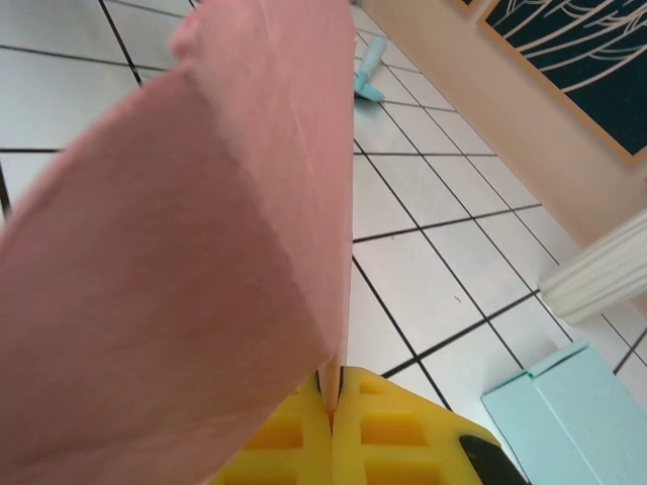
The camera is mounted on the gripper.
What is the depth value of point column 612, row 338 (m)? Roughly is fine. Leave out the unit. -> 0.42
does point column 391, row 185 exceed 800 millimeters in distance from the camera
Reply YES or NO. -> NO
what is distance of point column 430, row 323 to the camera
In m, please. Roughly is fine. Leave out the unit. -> 0.30
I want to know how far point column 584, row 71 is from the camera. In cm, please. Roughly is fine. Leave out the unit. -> 54
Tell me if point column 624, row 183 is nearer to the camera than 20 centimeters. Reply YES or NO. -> NO
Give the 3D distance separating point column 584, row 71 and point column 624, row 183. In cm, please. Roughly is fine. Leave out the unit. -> 16
